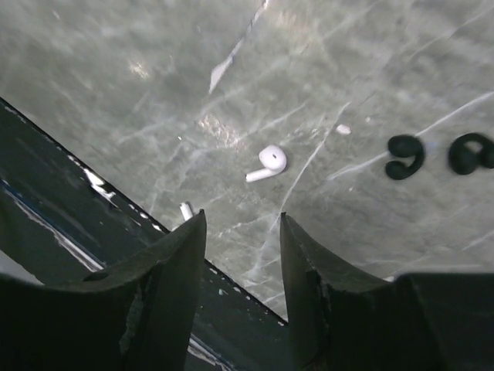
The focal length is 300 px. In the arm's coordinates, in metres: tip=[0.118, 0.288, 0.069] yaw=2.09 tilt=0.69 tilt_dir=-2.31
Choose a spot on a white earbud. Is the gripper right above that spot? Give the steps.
White earbud: at (272, 156)
Where the gripper would land: (268, 191)
Error right in the image ~ 0.005 m
Error up in the image ~ 0.026 m
Image right, in the arm's axes = (cos(yaw), sin(yaw)) = (cos(2.09), sin(2.09)) = (-0.496, 0.868)
Image up, in the arm's axes = (-sin(yaw), cos(yaw)) = (-0.868, -0.496)
Move = error right * image right + error up * image up = 0.005 * (-0.496, 0.868) + 0.026 * (-0.868, -0.496) = (-0.025, -0.009) m
Goal = tip + move = (0.118, 0.288) + (-0.025, -0.009) = (0.093, 0.279) m
Length of the move = sqrt((-0.025)**2 + (-0.009)**2) = 0.027 m
Lined up (within 0.02 m)? 0.027 >= 0.02, so no
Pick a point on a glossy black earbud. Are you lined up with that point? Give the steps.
Glossy black earbud: at (404, 146)
Where the gripper would land: (268, 191)
Error right in the image ~ 0.081 m
Error up in the image ~ 0.033 m
Image right, in the arm's axes = (cos(yaw), sin(yaw)) = (cos(2.09), sin(2.09)) = (-0.496, 0.868)
Image up, in the arm's axes = (-sin(yaw), cos(yaw)) = (-0.868, -0.496)
Move = error right * image right + error up * image up = 0.081 * (-0.496, 0.868) + 0.033 * (-0.868, -0.496) = (-0.069, 0.054) m
Goal = tip + move = (0.118, 0.288) + (-0.069, 0.054) = (0.049, 0.342) m
Length of the move = sqrt((-0.069)**2 + 0.054**2) = 0.088 m
Lined up (within 0.02 m)? 0.088 >= 0.02, so no
